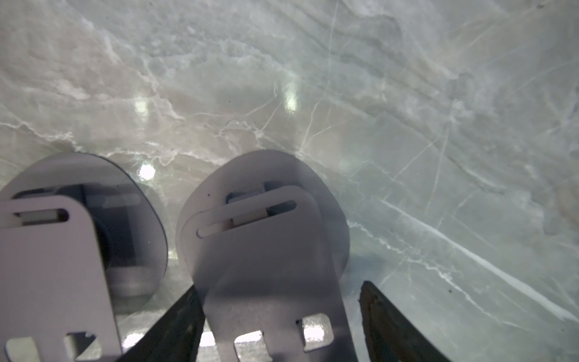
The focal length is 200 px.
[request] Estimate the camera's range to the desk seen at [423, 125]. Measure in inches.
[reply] About 4 in.
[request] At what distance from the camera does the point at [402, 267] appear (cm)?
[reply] About 11 cm.
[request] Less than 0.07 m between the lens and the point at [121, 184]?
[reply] No.
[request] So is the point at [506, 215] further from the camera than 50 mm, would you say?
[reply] Yes.
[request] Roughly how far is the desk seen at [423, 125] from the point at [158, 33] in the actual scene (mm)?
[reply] About 136 mm.
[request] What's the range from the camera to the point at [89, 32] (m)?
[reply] About 0.10 m.
